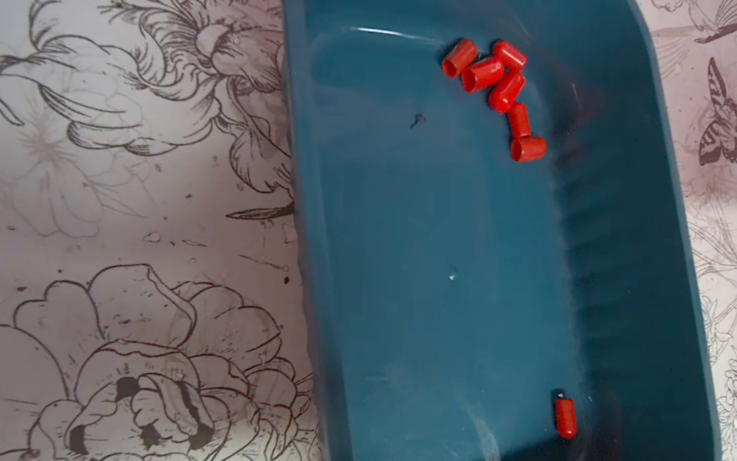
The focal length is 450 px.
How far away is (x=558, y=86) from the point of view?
23.2 cm

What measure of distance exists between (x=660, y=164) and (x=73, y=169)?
0.224 m

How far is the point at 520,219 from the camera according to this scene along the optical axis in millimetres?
226

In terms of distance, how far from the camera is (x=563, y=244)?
0.749 ft

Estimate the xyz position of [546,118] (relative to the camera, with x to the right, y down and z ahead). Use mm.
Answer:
(97, -56, 240)

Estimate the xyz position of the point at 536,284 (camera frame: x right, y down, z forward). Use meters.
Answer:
(0.087, 0.026, 0.220)

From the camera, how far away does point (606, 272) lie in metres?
0.205

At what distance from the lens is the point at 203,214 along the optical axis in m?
0.177

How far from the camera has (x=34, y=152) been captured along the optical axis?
0.164 meters

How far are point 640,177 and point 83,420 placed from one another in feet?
0.758

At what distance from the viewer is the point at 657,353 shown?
0.584ft

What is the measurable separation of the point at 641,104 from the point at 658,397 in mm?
122

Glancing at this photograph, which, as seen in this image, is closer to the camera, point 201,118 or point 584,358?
point 201,118

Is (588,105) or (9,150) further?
(588,105)

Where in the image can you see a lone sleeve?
(564,418)

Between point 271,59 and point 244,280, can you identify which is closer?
point 244,280

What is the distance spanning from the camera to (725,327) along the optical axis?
274mm

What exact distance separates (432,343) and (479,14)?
0.144 meters
